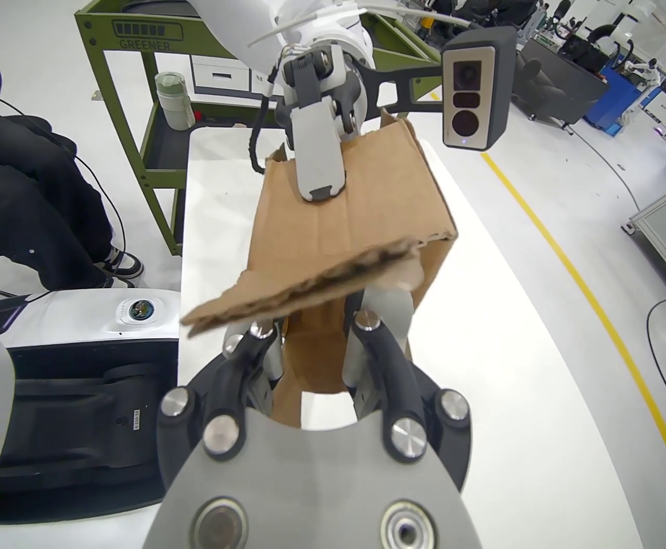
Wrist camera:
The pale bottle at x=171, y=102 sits 66.2 centimetres from the camera.
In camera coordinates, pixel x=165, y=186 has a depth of 61.6 centimetres.
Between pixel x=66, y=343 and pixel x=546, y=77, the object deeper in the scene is pixel x=546, y=77.
